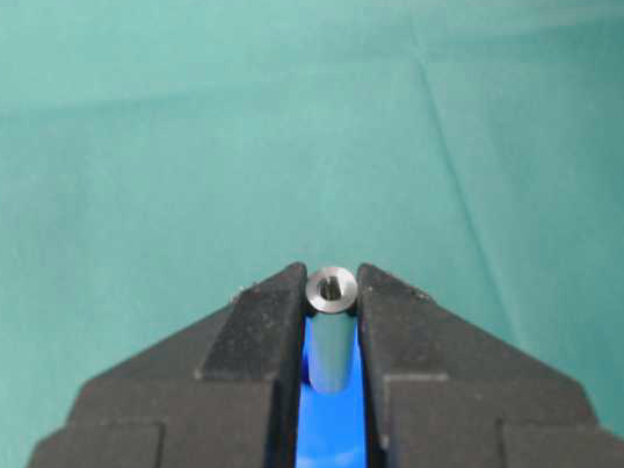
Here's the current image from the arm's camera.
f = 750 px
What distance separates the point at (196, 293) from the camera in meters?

0.296

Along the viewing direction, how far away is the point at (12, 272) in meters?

0.304

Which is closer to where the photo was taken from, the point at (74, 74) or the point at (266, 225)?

point at (266, 225)

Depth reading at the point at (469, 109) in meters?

0.341

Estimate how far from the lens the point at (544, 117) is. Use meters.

0.337

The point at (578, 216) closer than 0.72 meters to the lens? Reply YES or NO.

YES.

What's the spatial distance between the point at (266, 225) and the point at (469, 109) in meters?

0.108

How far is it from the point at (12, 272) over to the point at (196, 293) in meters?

0.075

